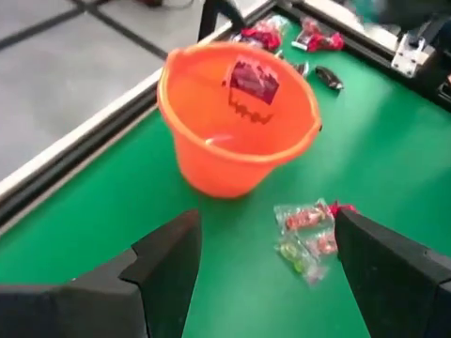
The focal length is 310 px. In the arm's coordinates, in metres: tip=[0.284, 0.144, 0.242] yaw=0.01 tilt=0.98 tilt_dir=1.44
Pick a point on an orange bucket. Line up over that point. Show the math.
Orange bucket: at (239, 116)
Going straight down, the gripper lands at: (208, 330)
Offset right in the image: about 0.020 m
Offset up in the image: about 0.253 m
Image right, in the arm's axes = (cos(yaw), sin(yaw)) = (cos(0.01), sin(0.01)) = (1.000, 0.010)
Image up, in the arm's axes = (-sin(yaw), cos(yaw)) = (-0.010, 1.000)
Move = offset right * image right + offset up * image up = 0.020 * (1.000, 0.010) + 0.253 * (-0.010, 1.000) = (0.017, 0.253) m
Target = tip + move = (0.284, 0.144) + (0.017, 0.253) = (0.301, 0.397) m
Length of the move = sqrt(0.017^2 + 0.253^2) = 0.254 m
Already lined up (within 0.02 m)? 0.254 >= 0.02, so no
